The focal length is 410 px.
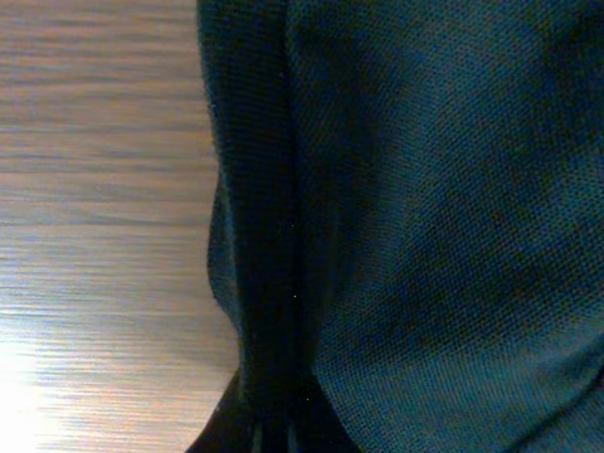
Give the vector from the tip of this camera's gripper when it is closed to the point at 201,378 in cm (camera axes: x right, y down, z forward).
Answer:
(-1.9, 0.4, 0.8)

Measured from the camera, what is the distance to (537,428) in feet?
0.358

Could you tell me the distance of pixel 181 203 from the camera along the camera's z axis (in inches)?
3.78

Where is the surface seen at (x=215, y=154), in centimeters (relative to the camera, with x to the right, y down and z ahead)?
(-2.0, -1.7, 9.4)

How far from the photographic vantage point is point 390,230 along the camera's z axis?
0.095 metres

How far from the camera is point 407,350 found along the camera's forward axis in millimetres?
98

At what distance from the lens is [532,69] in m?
0.090

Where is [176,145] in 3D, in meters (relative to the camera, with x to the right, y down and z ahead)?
(-0.030, -0.019, 0.094)

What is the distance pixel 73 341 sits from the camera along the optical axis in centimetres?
10.1

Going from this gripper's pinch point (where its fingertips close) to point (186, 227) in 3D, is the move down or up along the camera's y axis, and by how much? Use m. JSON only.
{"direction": "up", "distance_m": 0.034}

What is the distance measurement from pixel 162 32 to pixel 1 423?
4.34 inches

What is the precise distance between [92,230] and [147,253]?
1.5cm

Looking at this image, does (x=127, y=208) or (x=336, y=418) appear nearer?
(x=336, y=418)

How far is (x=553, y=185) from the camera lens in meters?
0.092

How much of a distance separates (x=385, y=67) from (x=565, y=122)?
40 millimetres

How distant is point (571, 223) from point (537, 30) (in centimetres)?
4.1

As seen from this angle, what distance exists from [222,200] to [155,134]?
0.022 meters

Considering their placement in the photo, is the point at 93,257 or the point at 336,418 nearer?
the point at 336,418

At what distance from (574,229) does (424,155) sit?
3.6 cm

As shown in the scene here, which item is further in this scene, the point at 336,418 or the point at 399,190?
the point at 399,190

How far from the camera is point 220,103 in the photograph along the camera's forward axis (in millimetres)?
87

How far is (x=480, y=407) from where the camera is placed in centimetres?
10.4

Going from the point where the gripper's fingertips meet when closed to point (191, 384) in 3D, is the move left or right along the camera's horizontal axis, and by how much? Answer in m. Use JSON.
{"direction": "left", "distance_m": 0.021}

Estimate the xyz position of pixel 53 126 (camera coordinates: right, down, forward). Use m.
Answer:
(-0.059, -0.024, 0.093)

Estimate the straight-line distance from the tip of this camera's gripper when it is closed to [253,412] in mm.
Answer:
29
